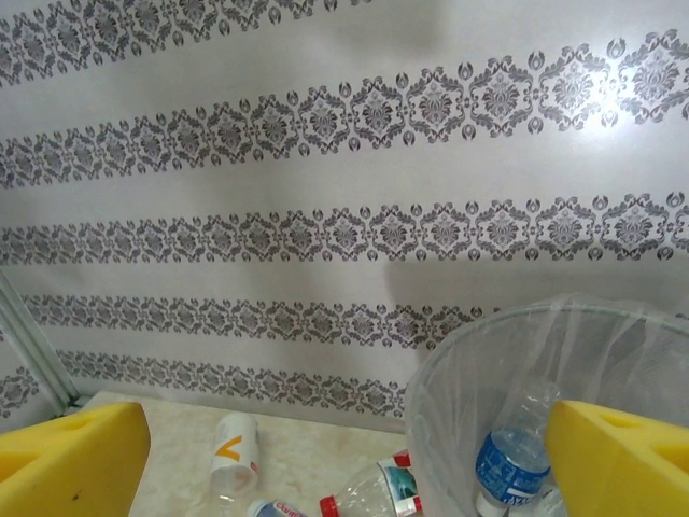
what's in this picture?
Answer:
A few plastic bottles lie on a beige surface next to a lined bin with a bottle in it, in front of a patterned wall, with yellow gripper fingers at the edges.
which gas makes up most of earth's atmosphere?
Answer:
nitrogen
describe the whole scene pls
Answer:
A gripper with two yellow fingers faces a pale, shiny wall with rows of dark ornate patterns. Below it is a beige surface with several plastic bottles lying on it. On the right stands a round bin with a clear plastic liner, holding at least one bottle.
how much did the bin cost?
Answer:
can't tell from the photo
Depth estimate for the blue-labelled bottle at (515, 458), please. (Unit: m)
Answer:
~0.417 meters
